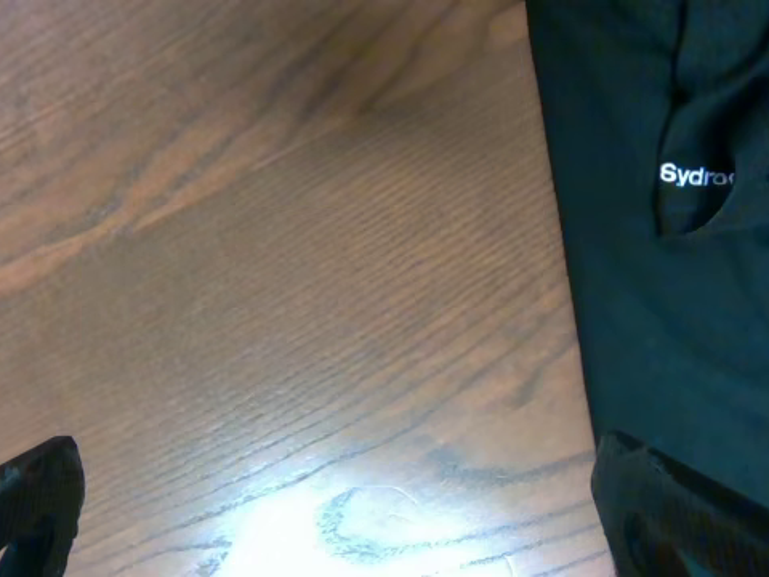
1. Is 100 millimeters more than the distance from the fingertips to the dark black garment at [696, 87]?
no
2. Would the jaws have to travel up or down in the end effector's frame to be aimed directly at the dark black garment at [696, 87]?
up
